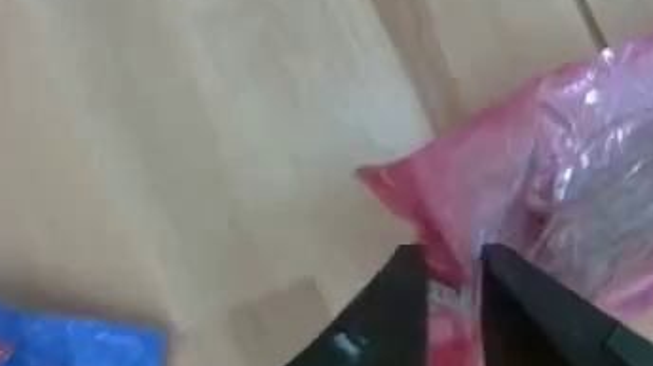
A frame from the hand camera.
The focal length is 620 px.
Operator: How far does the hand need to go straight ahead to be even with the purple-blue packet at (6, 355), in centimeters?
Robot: About 3.8cm
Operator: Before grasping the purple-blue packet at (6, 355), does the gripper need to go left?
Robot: Yes
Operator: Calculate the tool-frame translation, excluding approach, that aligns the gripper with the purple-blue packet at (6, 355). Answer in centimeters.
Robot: 11.7cm to the left / 4.6cm down
